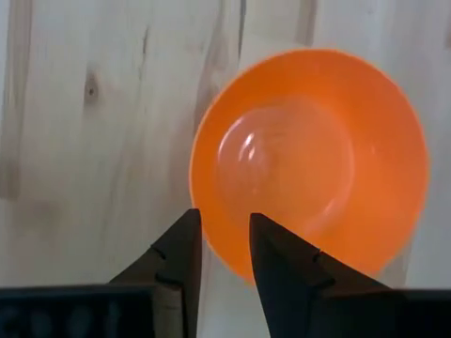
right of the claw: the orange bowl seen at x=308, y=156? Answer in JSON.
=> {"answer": true}
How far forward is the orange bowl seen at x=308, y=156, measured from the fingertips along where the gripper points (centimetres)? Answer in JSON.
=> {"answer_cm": 8.4}
